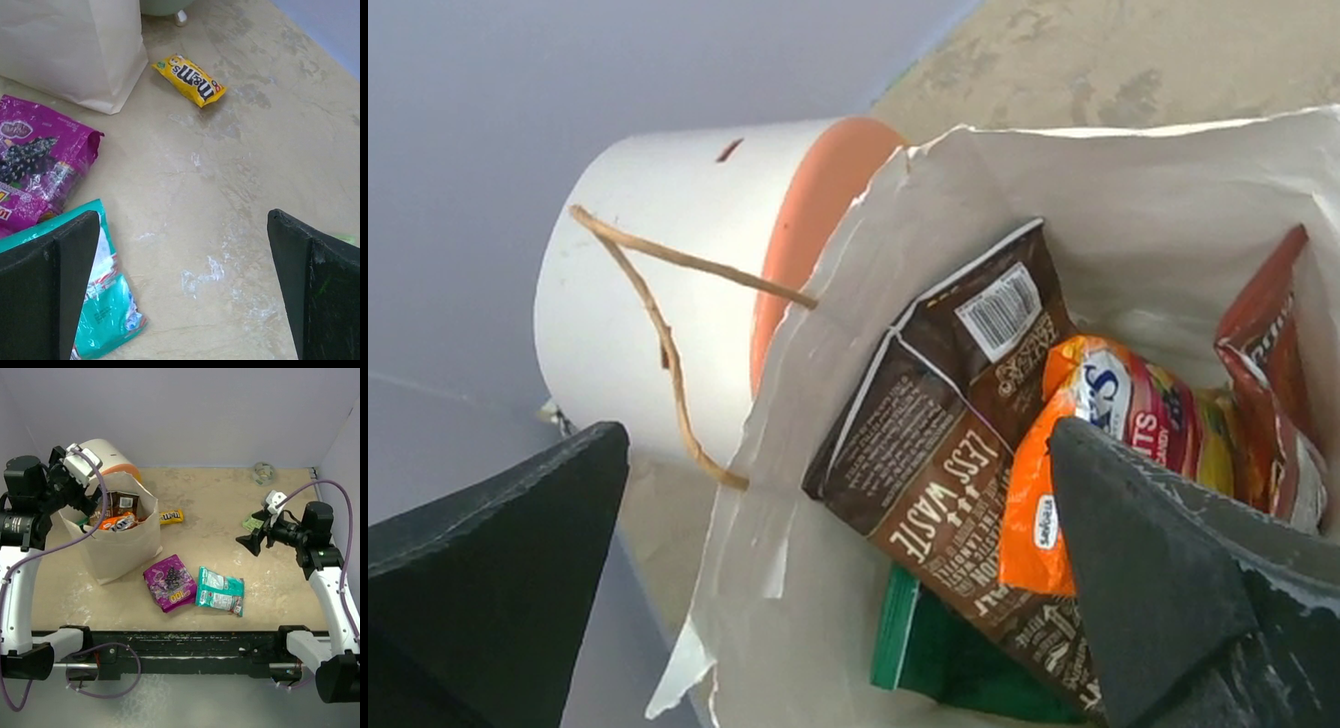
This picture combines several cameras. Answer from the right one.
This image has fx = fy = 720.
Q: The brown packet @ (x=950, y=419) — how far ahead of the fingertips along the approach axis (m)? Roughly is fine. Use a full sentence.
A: Measured along the approach axis, the fingertips are short of the brown packet @ (x=950, y=419) by 0.10 meters.
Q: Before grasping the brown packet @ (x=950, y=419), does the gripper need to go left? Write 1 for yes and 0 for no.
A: 0
